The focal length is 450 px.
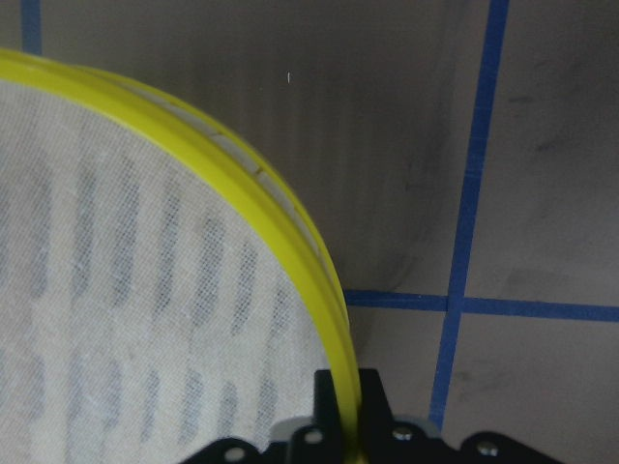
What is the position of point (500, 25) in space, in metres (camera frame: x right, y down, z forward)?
(0.097, -0.107, 0.233)

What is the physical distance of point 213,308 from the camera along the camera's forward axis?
0.156 meters

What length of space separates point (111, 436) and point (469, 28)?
0.825ft

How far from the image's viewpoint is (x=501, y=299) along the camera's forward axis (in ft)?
0.875

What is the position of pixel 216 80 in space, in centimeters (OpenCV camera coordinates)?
(-5.3, -7.9, 23.8)

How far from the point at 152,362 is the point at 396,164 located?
159 millimetres

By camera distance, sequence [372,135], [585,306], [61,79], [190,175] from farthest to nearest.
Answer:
[585,306] → [372,135] → [190,175] → [61,79]

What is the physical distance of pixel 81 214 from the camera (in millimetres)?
149

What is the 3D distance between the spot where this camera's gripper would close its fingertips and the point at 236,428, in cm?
4.2

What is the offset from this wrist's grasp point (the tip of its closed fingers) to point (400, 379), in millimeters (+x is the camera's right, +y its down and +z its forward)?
(42, 33, 118)

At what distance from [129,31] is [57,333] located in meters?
0.157

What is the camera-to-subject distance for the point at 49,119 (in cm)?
13.5

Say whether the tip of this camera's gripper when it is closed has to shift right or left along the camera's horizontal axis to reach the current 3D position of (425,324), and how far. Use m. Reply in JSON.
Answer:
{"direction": "right", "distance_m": 0.055}

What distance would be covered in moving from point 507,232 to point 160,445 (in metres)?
0.208

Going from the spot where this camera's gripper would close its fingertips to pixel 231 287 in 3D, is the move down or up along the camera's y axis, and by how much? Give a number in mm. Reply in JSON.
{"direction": "up", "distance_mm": 40}

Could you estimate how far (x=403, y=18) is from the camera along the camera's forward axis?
0.232 m

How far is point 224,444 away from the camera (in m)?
0.107

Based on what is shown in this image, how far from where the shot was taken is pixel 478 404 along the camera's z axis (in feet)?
0.925

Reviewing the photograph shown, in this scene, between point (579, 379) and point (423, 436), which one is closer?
point (423, 436)

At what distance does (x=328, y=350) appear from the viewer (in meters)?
0.119

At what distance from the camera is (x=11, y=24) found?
0.756 ft

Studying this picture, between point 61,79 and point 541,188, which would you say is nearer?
point 61,79

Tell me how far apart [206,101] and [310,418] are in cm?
17.6

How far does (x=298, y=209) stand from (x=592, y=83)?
0.204m

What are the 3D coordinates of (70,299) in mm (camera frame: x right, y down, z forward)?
(-87, 25, 159)

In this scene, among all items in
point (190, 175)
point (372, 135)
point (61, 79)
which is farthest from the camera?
point (372, 135)

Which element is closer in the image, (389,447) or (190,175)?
(389,447)
